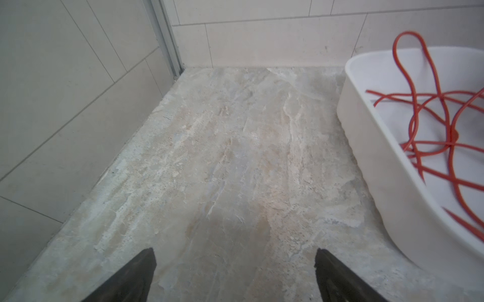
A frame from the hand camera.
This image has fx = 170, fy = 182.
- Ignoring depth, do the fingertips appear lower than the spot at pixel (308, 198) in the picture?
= yes
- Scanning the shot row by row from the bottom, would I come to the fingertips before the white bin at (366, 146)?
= yes
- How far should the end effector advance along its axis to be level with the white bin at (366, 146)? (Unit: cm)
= 9.0
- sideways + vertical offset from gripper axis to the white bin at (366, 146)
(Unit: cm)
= right: 13.2 / up: 2.6
